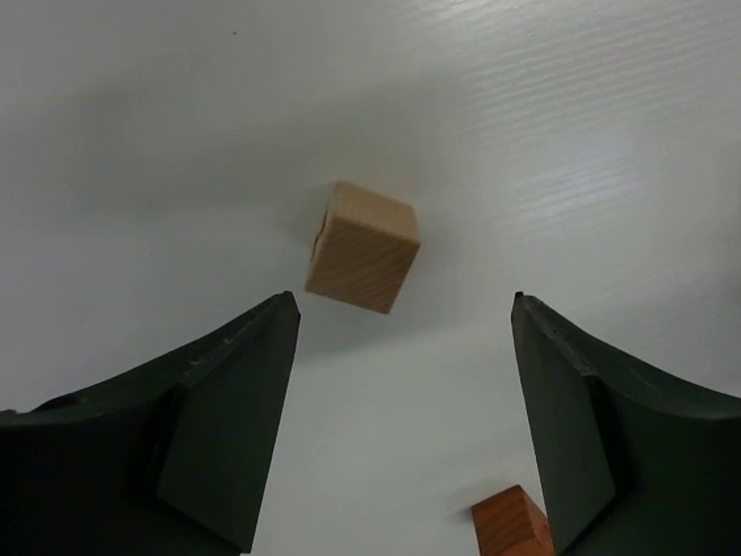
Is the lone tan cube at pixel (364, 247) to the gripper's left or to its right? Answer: Left, that's it.
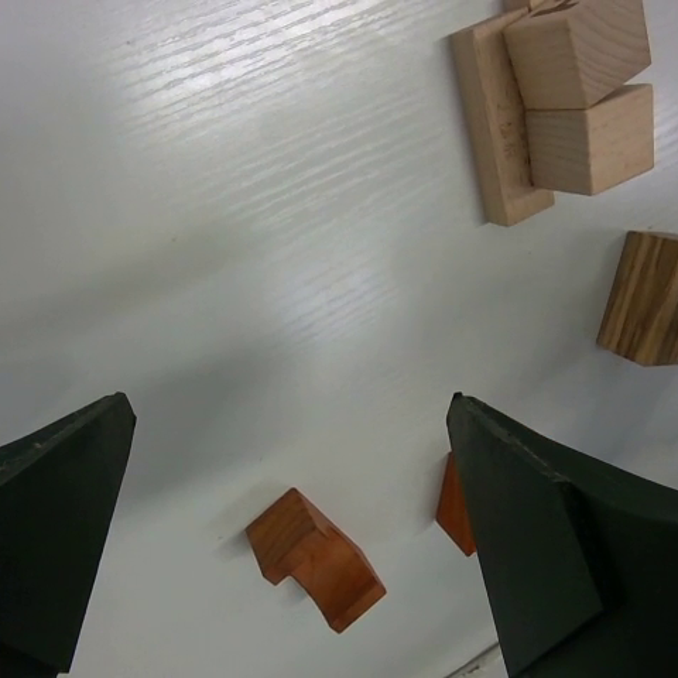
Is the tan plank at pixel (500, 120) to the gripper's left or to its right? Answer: Right, that's it.
